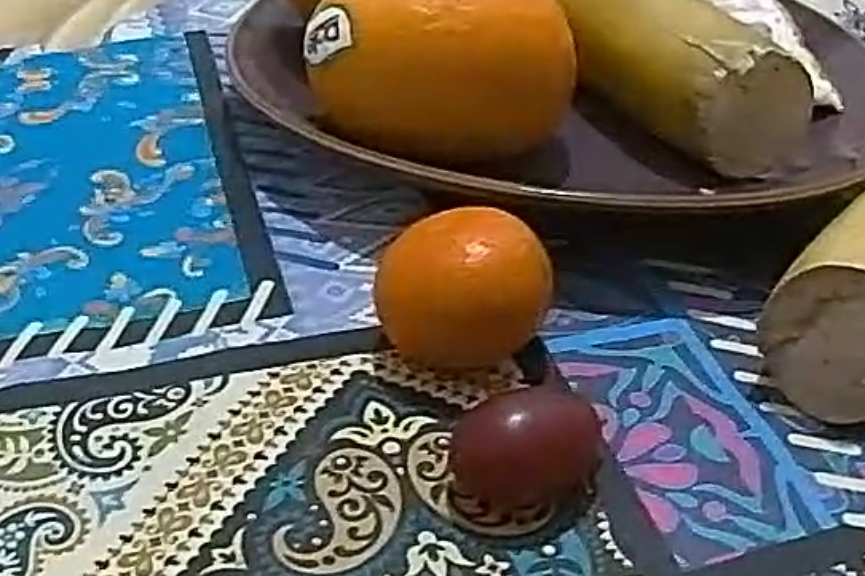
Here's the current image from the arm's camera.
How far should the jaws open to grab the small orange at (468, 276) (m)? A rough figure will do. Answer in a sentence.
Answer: Width-wise, the small orange at (468, 276) comes in at 0.03 meters.
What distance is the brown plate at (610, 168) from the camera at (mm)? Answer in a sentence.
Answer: The depth of the brown plate at (610, 168) is 235 millimeters.
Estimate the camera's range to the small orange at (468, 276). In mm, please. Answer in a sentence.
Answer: Looking through the camera, the small orange at (468, 276) is about 173 millimeters away.
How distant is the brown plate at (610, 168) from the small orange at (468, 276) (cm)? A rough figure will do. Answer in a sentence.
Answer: The brown plate at (610, 168) lies at a distance from the small orange at (468, 276) of about 8 centimeters.
